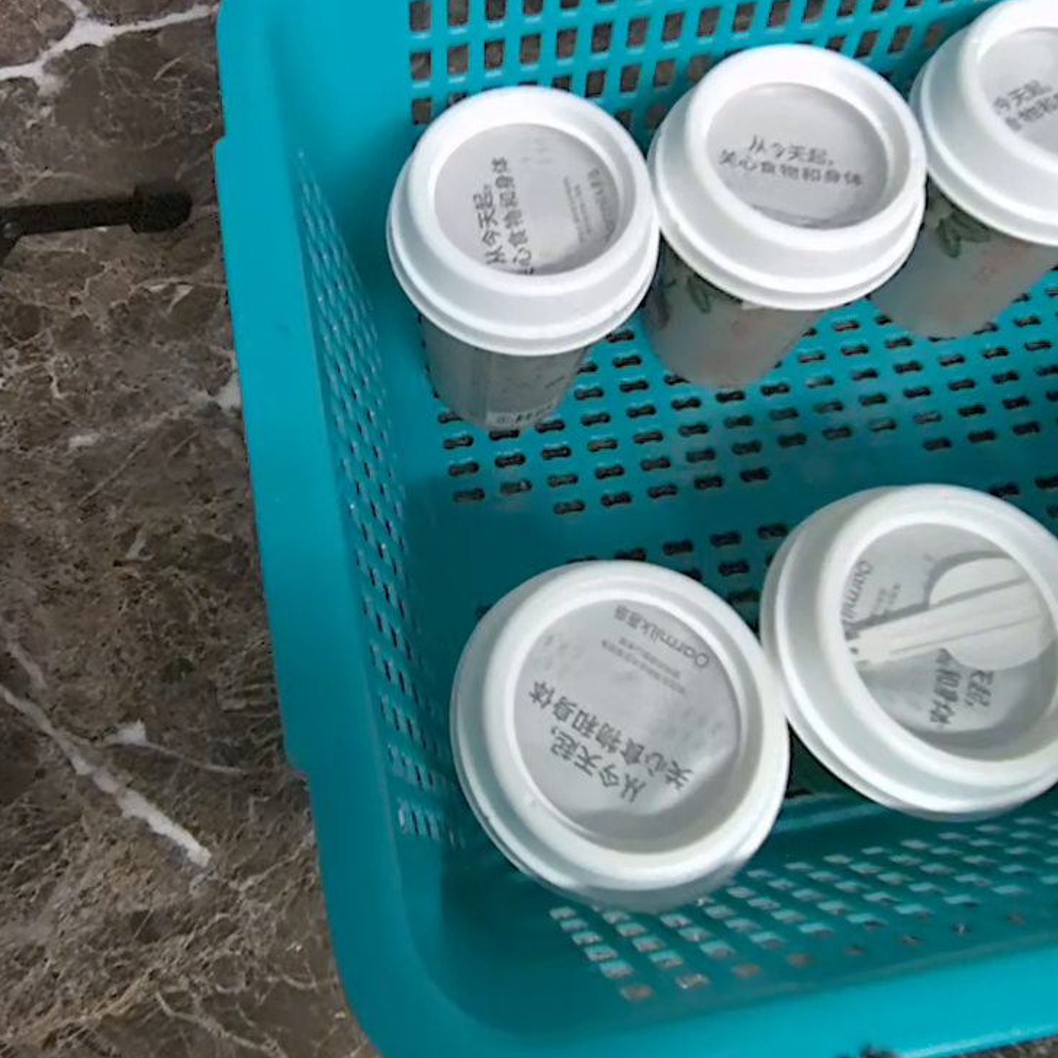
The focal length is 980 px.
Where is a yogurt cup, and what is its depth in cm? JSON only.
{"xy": [518, 206], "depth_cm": 25.9}
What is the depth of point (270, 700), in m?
0.288
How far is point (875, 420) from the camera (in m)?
0.314
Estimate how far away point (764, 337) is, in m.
0.283
